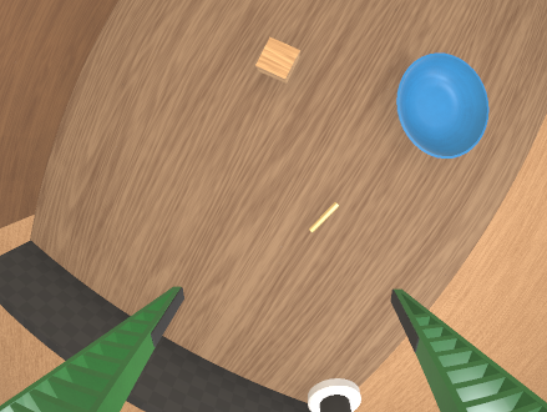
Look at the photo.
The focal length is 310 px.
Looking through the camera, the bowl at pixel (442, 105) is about 34.1 centimeters away.
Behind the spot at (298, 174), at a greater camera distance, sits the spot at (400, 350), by 94.6 centimeters.
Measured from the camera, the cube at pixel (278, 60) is 31.4 centimeters away.
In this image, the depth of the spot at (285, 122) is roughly 36.6 centimeters.
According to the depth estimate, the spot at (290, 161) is 37.6 centimeters from the camera.
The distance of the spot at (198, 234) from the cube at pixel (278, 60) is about 23.9 centimeters.
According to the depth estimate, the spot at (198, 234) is 40.7 centimeters from the camera.
